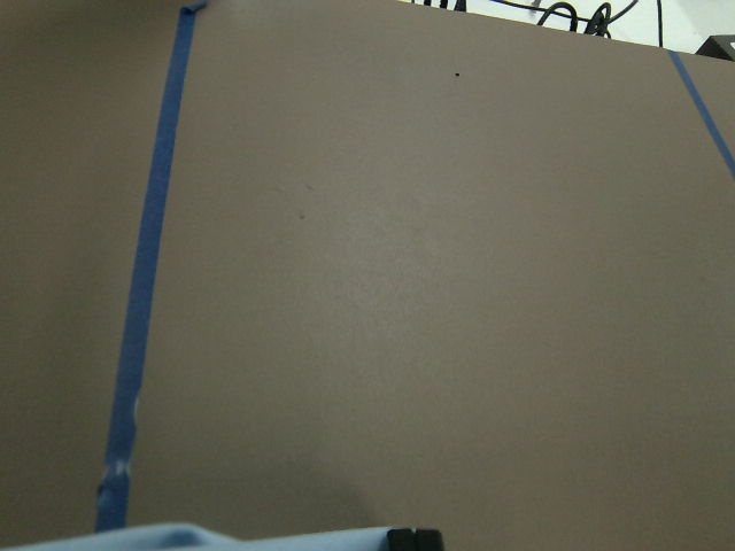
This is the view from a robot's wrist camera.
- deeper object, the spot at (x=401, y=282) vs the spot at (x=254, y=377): the spot at (x=401, y=282)
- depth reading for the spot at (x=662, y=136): 40.2 cm
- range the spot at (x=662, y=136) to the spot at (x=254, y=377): 35.4 cm
